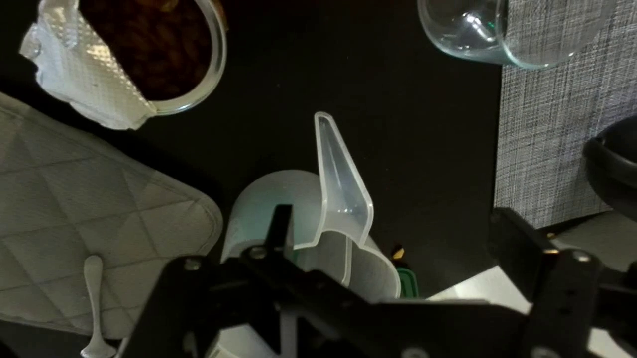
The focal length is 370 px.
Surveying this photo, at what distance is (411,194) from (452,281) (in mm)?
165

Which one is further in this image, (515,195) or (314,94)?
(515,195)

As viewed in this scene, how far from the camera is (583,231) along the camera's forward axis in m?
0.45

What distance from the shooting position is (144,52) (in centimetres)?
22.5

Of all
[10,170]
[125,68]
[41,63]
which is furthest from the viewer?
[10,170]

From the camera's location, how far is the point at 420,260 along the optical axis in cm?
43.5

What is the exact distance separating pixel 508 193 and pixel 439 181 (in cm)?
9.1

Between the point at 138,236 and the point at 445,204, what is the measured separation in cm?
30.2

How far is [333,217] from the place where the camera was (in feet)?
0.77

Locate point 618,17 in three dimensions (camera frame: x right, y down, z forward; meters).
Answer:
(0.257, -0.142, 0.316)

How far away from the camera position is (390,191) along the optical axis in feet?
1.21

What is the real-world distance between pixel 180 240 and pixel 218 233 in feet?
0.11

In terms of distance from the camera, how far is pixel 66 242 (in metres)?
0.30

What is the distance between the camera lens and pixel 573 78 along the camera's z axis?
34.0cm

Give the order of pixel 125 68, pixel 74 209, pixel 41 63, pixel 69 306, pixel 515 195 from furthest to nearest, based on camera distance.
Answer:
pixel 515 195 → pixel 69 306 → pixel 74 209 → pixel 125 68 → pixel 41 63

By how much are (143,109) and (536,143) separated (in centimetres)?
36.1

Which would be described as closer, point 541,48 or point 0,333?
point 541,48

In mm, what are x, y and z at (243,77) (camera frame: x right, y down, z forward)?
(-59, -79, 279)

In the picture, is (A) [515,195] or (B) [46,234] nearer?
(B) [46,234]

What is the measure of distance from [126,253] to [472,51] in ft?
1.06

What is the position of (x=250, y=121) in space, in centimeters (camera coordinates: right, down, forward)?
(-5.8, -4.8, 29.9)

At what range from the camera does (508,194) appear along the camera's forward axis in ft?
1.32

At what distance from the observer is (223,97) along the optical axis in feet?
0.93
